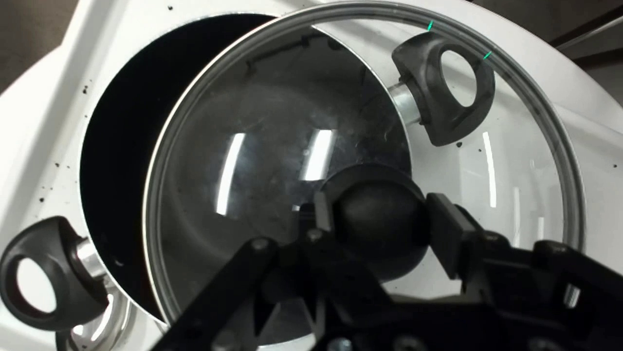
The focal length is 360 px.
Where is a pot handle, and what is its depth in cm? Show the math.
Pixel: (46, 243)
Opposite edges: (25, 228), (68, 328)
Size in pixels = sqrt((68 - 25)**2 + (328 - 228)**2) = 109 px
Actual size ~ 8.1 cm
Distance from the camera = focal length * actual size / size in pixels = 360 * 8.1 / 109 = 26.8 cm
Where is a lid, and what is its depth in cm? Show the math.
Pixel: (362, 82)
Opposite edges: (147, 181), (553, 108)
Size in pixels = sqrt((553 - 147)**2 + (181 - 108)**2) = 413 px
Actual size ~ 24.1 cm
Distance from the camera = focal length * actual size / size in pixels = 360 * 24.1 / 413 = 21.0 cm
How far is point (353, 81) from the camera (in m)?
0.218
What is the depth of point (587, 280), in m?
0.104
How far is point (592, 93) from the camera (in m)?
0.371
